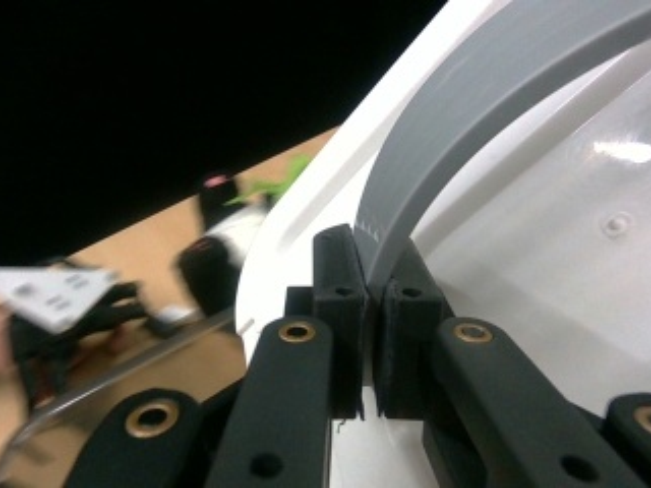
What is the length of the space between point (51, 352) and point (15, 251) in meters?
0.357

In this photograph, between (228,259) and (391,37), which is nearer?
(228,259)

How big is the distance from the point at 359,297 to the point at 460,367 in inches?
0.84

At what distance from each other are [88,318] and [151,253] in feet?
0.610

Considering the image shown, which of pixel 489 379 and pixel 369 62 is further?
pixel 369 62

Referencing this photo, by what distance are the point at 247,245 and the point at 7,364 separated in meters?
0.210

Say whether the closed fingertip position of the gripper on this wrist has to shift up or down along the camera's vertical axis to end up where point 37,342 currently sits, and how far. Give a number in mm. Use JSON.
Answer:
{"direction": "down", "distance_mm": 69}

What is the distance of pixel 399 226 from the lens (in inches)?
3.20

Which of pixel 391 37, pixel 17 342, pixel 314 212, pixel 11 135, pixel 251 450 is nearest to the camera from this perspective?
pixel 251 450

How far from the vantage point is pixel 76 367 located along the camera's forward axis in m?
0.413

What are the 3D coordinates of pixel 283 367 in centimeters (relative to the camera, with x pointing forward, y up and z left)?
(6.4, -1.8, 0.6)

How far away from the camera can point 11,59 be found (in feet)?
1.626

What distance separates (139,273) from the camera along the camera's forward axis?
1.704 feet

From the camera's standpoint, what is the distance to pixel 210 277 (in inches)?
13.66

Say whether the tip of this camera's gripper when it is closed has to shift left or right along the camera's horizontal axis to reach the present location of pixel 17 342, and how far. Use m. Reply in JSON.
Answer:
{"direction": "left", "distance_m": 0.240}

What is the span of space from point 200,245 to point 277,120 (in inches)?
17.27

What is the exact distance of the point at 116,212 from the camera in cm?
66.0

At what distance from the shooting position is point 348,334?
0.079 metres

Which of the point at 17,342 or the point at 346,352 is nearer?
the point at 346,352

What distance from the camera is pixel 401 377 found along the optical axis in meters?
0.079

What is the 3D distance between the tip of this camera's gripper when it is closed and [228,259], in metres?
0.251

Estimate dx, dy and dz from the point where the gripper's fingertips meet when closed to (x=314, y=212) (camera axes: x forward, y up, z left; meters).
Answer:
(0.050, 0.018, 0.010)

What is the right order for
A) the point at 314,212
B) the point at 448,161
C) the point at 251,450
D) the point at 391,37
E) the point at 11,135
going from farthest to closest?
the point at 391,37
the point at 11,135
the point at 314,212
the point at 448,161
the point at 251,450

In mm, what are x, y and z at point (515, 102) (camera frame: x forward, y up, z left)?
(65, 21, -28)

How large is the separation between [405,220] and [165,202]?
0.677 meters

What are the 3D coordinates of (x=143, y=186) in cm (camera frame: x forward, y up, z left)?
(66.4, 8.8, 27.7)

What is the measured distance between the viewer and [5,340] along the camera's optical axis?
335 mm
